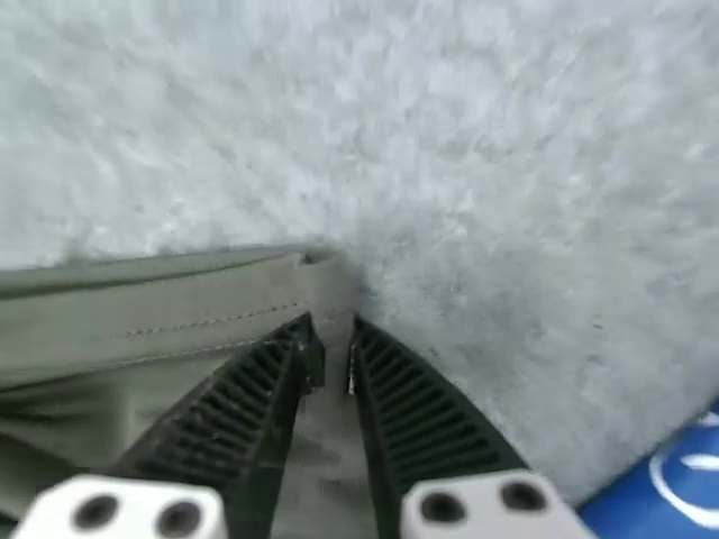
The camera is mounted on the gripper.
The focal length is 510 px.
Q1. How far is pixel column 620, row 387 from me, looking through this camera? Give it in cm.
A1. 14.1

Q2. please estimate depth for pixel column 370, row 49
Give it in cm.
A2. 11.1

Q3. Give me the range from the camera to pixel column 597, row 131. Give it in cm.
A3. 11.7

Q4. What distance is pixel column 672, row 262 from the camera at? Give it in cm.
A4. 12.8

Q5. Pixel column 585, row 107 — depth? Give it in cm.
A5. 11.5

Q6. Find the distance between pixel column 672, row 262 and pixel column 597, row 131. Give it in cm.
A6. 4.0

Q7. Could you work out the distance between pixel column 585, row 107 and pixel column 366, row 270? Give it in cm.
A7. 6.3

